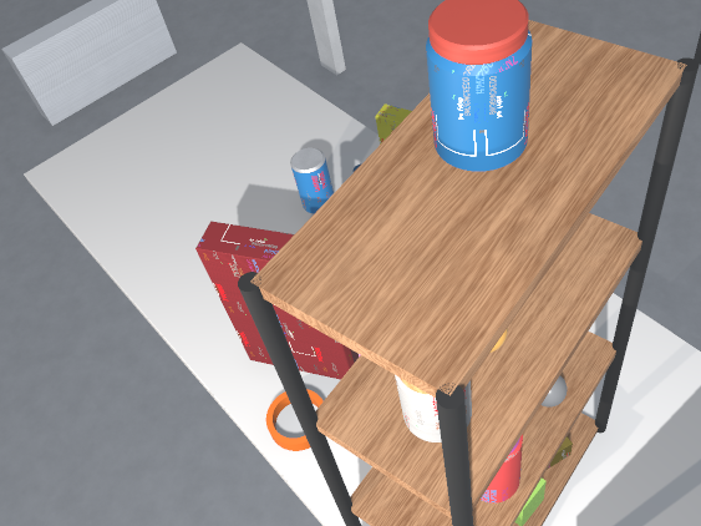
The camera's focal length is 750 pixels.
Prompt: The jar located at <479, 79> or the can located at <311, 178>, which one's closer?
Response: It's the jar.

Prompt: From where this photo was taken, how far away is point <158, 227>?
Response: I'd say 1.52 meters.

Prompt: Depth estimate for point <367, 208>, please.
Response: Somewhere near 0.56 meters.

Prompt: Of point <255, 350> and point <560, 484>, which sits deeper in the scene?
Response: point <255, 350>

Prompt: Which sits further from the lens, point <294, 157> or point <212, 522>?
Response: It would be point <212, 522>.

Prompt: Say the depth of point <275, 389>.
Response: 1.25 meters or so.

